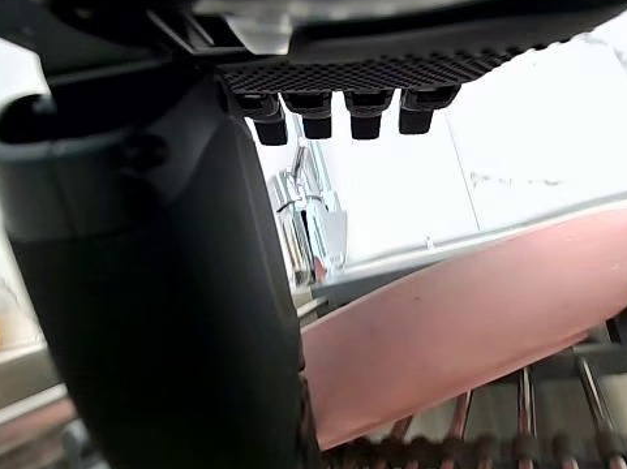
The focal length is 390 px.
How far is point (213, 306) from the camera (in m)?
0.058
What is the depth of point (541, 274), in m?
0.122
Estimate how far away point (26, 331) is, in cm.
67.3
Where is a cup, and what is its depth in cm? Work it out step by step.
Pixel: (473, 318)
Edges: (450, 258), (501, 375)
Size in pixels = √((501 - 450)² + (375 - 258)²) = 128 px
Actual size ≈ 3.8 cm
Depth = focal length · actual size / size in pixels = 390 · 3.8 / 128 = 11.6 cm
